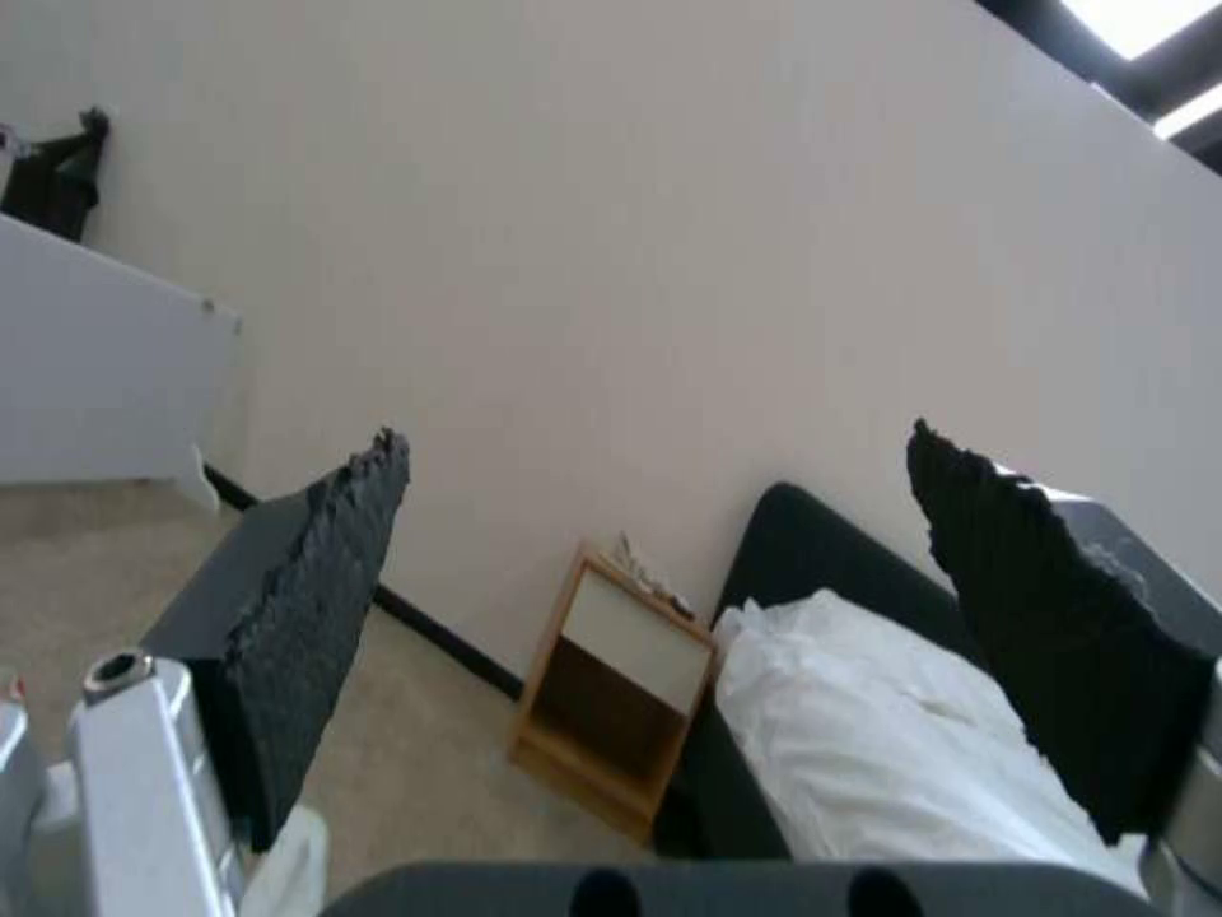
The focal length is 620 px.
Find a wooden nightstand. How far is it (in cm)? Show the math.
Pixel: (621, 670)
Endpoints: (534, 663), (689, 721)
Size in pixels = sqrt((689 - 534)^2 + (721 - 663)^2) = 165 px
True size ≈ 41.2 cm
Depth = focal length * true size / size in pixels = 620 * 41.2 / 165 = 154.8 cm
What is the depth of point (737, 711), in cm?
136.6
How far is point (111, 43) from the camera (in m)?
1.876
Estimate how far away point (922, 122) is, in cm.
190.2
